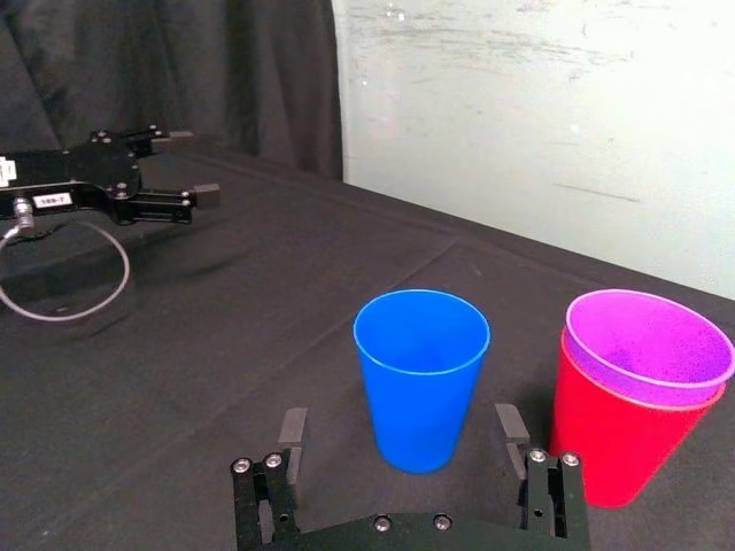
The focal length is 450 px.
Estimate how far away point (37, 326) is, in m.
0.350
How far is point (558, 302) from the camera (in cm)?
36.9
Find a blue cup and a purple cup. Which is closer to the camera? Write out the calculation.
Blue cup: pixel (422, 339), depth ≈ 25.3 cm
Purple cup: pixel (647, 347), depth ≈ 22.1 cm
Compare the depths: 22.1 < 25.3
Closer: purple cup
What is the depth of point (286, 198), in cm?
56.3
